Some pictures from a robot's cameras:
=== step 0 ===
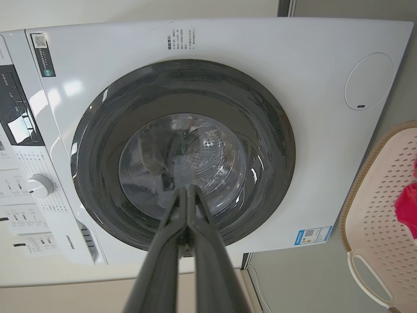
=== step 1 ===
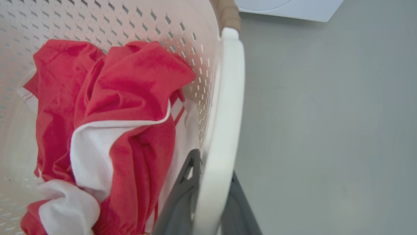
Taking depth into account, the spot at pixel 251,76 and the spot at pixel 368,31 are 19 cm apart.
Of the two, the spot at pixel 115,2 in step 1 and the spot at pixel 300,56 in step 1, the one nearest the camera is the spot at pixel 115,2 in step 1.
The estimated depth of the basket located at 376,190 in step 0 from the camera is 47 cm.
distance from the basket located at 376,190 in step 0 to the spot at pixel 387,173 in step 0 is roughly 4 cm
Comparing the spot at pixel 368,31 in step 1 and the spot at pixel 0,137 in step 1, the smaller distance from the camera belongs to the spot at pixel 0,137 in step 1.
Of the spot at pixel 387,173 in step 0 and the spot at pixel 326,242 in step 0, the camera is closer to the spot at pixel 387,173 in step 0.
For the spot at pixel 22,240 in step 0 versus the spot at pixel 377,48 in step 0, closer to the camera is the spot at pixel 377,48 in step 0.
